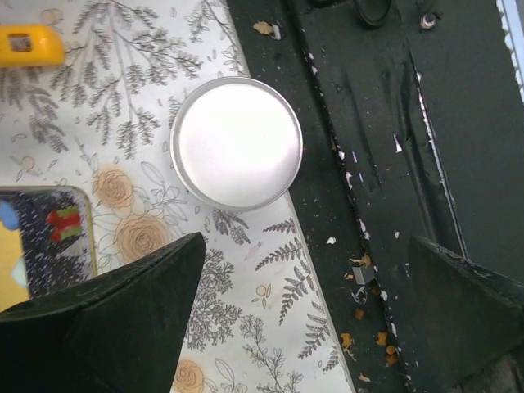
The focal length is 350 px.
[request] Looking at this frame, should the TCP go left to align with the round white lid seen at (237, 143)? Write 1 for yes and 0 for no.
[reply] 1
